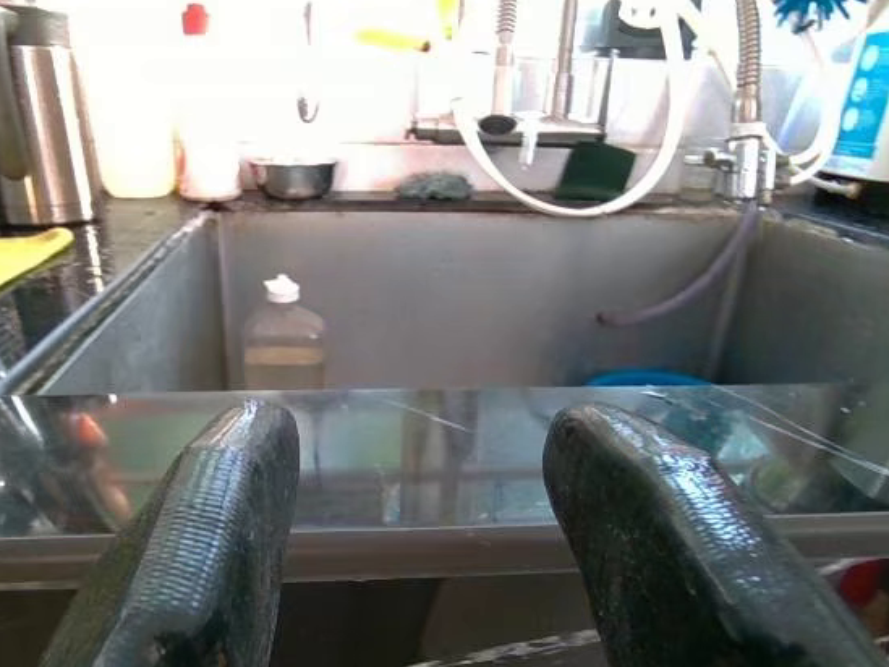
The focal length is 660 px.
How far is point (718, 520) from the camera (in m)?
0.064
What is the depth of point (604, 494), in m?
0.081
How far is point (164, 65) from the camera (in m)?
0.562
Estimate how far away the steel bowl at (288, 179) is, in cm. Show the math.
Real size ≈ 7.2 cm
Opposite edges: (255, 179), (332, 179)
Size in the image = 332 - 255 = 77 px
Distance from the camera = focal length · real size / size in the image = 660 · 7.2 / 77 = 61.7 cm
